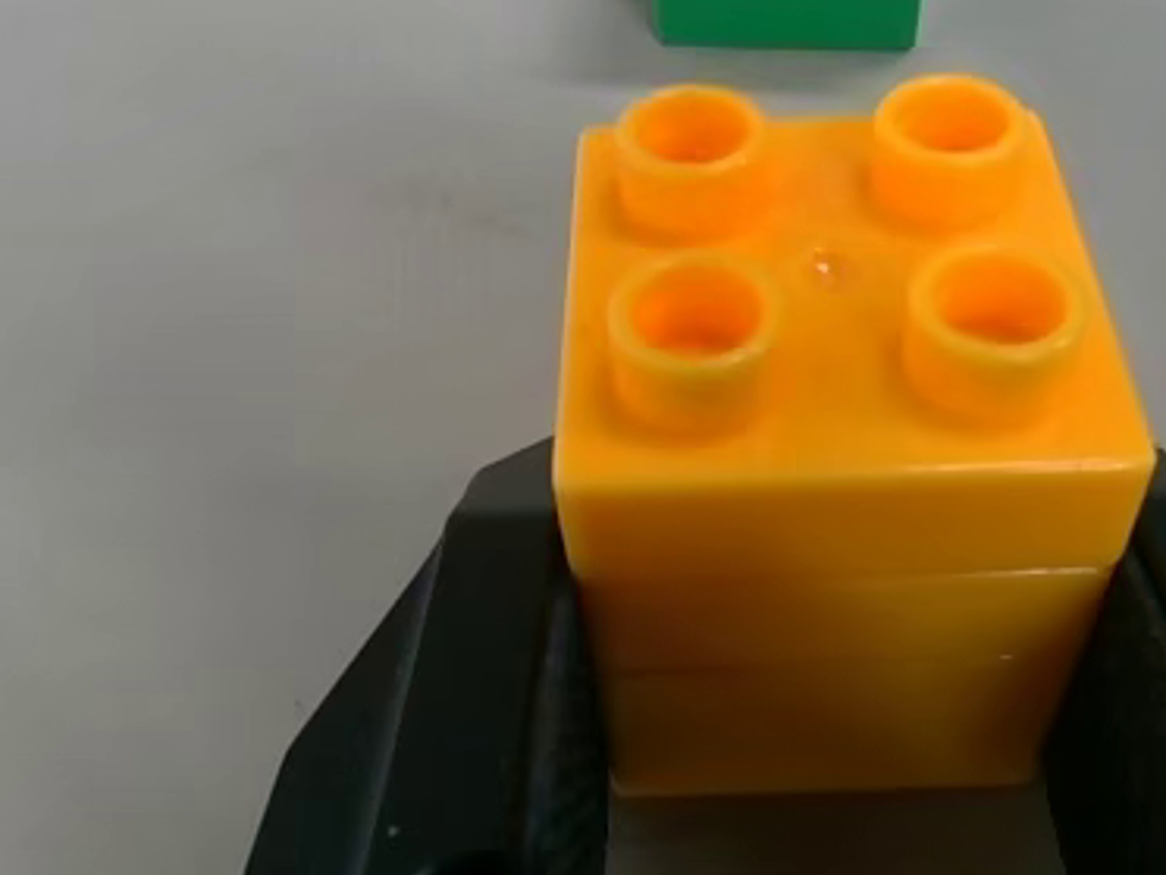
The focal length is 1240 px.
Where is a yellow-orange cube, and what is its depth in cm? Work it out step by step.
Position in the image: (844, 434)
Edge pixels: (557, 447), (1149, 423)
Span in the image = √((1149 − 557)² + (447 − 423)²) = 592 px
Physical span ≈ 3.3 cm
Distance = focal length × physical span ÷ span in the image = 1240 × 3.3 ÷ 592 = 6.9 cm
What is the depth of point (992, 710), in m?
0.083
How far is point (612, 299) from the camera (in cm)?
7.2
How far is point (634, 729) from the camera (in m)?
0.084
